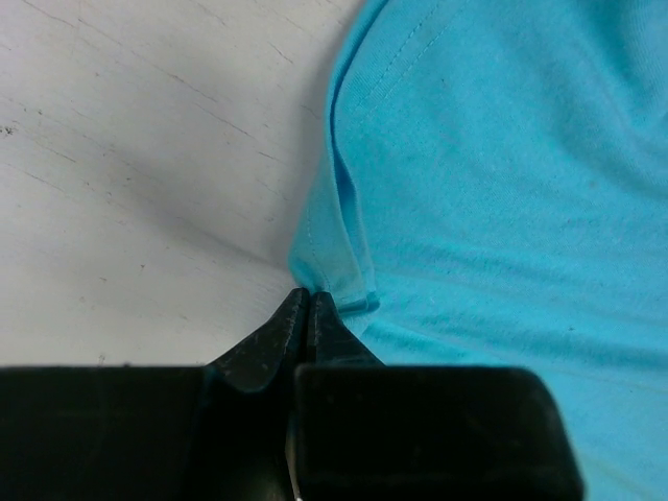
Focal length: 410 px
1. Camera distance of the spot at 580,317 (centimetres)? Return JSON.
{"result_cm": 17.3}
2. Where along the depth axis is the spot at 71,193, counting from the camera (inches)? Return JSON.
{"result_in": 5.7}
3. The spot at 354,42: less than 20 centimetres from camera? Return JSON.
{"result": true}
